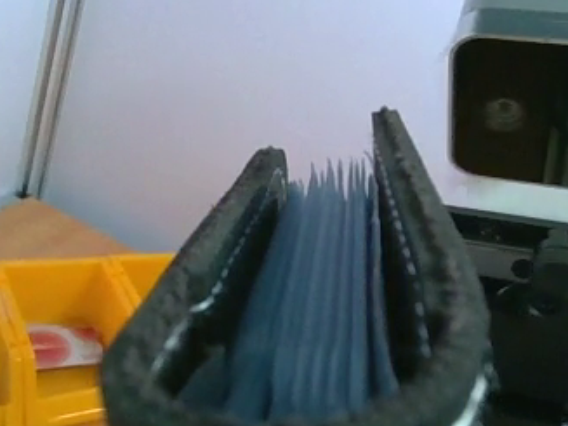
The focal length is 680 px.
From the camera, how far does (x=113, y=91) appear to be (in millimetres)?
911

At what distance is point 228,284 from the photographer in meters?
0.069

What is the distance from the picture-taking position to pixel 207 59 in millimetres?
849

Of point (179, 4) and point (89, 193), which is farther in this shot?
point (89, 193)

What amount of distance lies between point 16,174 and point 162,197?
0.218m

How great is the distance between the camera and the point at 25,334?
2.074 feet

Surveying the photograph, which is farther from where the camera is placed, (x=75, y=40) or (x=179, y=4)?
(x=75, y=40)

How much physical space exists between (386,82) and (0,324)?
1.547ft

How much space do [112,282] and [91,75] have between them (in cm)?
32.1

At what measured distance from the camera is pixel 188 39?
849 mm

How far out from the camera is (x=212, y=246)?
0.070 meters

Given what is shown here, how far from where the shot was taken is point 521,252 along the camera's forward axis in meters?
0.169

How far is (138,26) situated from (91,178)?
22.8cm

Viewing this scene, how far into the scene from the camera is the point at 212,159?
0.891 meters

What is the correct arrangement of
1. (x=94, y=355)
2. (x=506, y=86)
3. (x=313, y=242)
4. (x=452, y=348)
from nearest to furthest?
1. (x=452, y=348)
2. (x=313, y=242)
3. (x=506, y=86)
4. (x=94, y=355)

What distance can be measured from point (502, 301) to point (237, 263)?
0.377 ft

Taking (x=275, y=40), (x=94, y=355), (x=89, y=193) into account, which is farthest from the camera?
(x=89, y=193)

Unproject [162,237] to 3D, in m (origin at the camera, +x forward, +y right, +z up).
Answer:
(0.955, -0.166, -0.033)

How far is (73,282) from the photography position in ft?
2.466

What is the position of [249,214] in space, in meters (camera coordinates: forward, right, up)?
(0.079, -0.004, 0.000)

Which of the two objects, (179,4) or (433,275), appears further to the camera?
(179,4)

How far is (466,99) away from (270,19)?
691mm

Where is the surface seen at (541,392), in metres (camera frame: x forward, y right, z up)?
(0.177, 0.068, -0.047)
